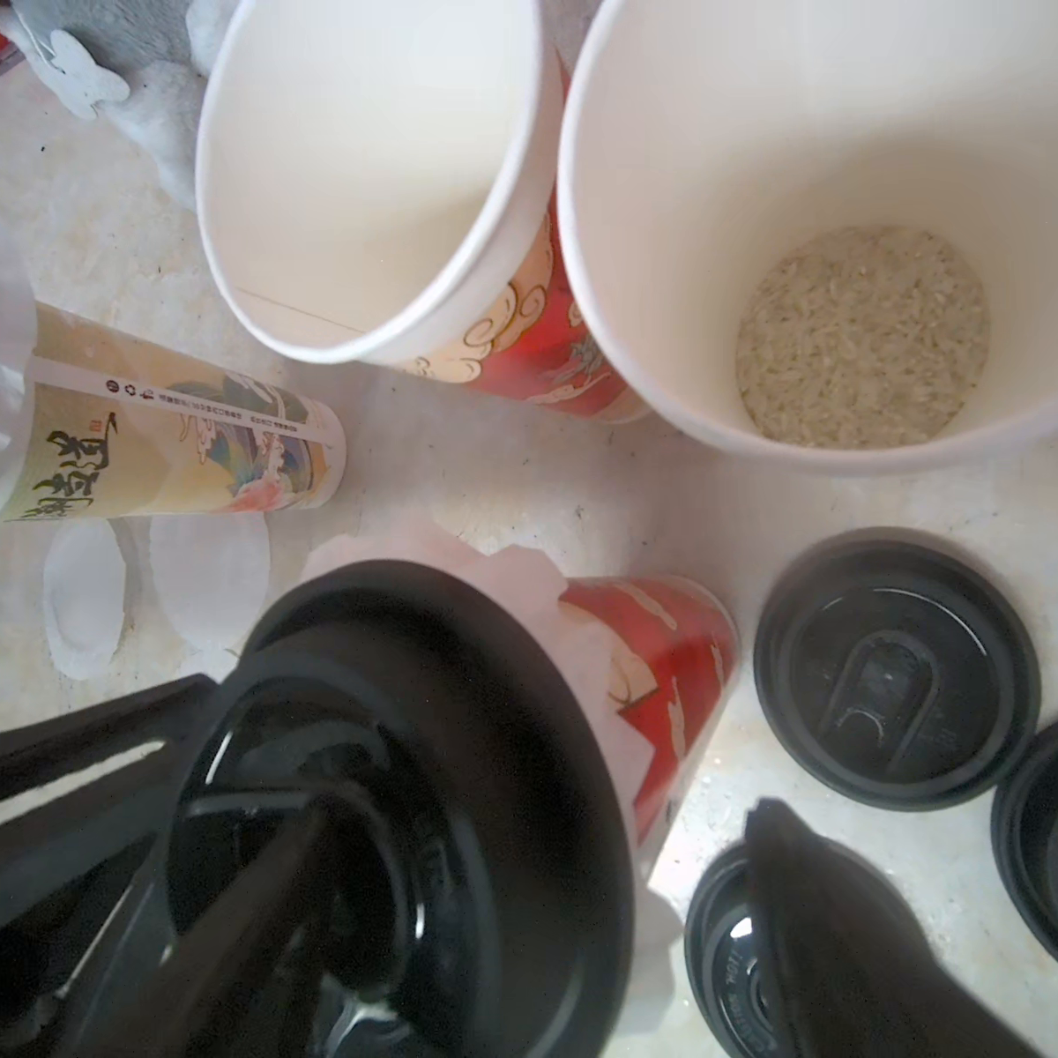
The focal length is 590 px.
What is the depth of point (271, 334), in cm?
11.5
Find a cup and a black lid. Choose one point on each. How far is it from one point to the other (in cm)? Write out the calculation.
Cup: pixel (382, 115), depth ~ 16.1 cm
Black lid: pixel (893, 648), depth ~ 20.2 cm
Offset across the image ~ 21.7 cm
Depth offset = 20.2 - 16.1 = 4.1 cm
Distance = sqrt(offset across the image**2 + depth offset**2) = sqrt(21.7**2 + 4.1**2) = 22.1 cm
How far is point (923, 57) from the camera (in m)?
0.109
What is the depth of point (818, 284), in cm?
17.7
